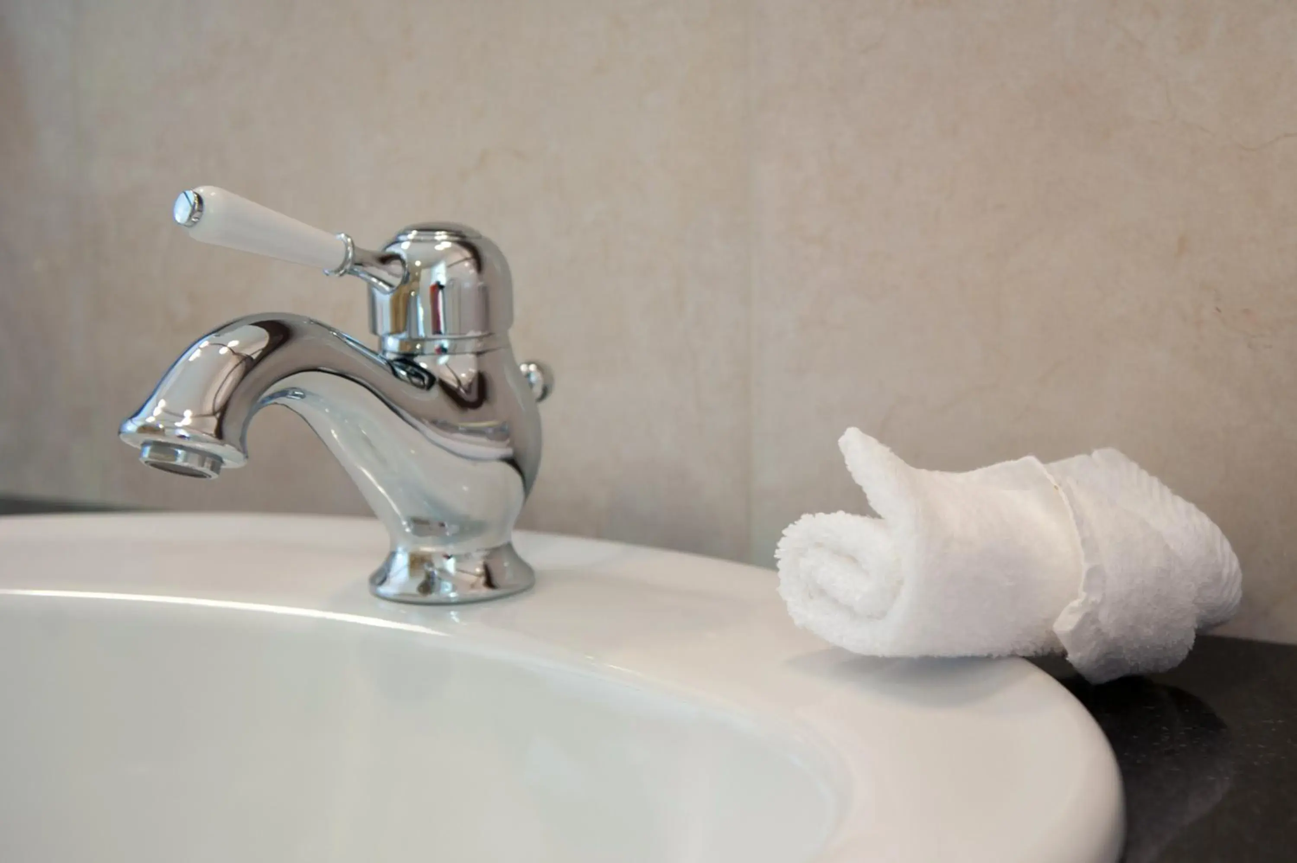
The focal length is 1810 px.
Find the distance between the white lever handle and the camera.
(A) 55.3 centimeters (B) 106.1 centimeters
(A) 55.3 centimeters

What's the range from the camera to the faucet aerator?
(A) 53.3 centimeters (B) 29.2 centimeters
(A) 53.3 centimeters

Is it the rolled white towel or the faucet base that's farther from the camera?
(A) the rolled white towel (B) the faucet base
(B) the faucet base

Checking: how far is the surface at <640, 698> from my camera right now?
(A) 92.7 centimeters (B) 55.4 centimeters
(B) 55.4 centimeters

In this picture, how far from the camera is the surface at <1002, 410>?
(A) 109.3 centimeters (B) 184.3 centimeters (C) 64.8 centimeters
(C) 64.8 centimeters

